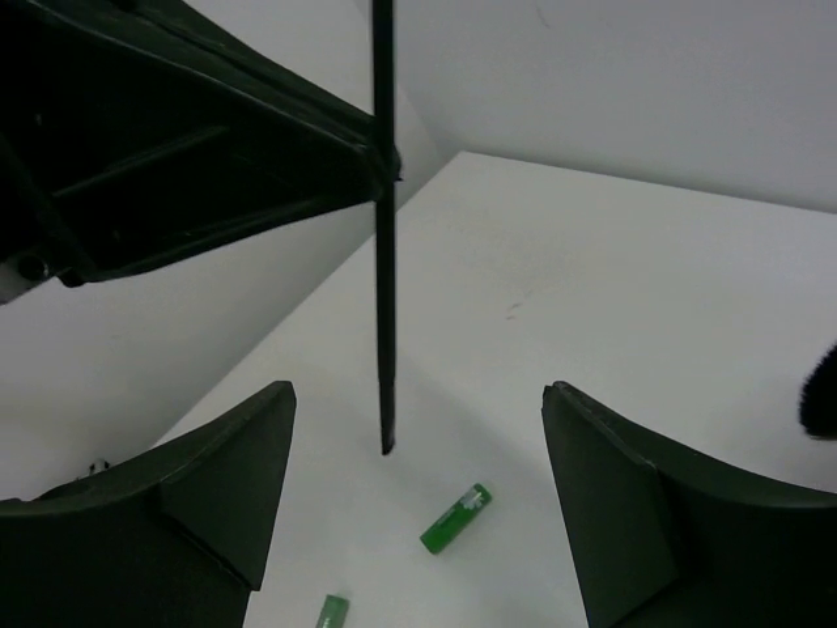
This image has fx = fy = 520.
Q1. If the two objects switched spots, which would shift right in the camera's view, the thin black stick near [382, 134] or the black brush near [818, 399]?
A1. the thin black stick

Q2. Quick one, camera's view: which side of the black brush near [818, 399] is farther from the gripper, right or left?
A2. right

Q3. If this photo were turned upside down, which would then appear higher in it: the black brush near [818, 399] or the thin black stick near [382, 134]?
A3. the black brush

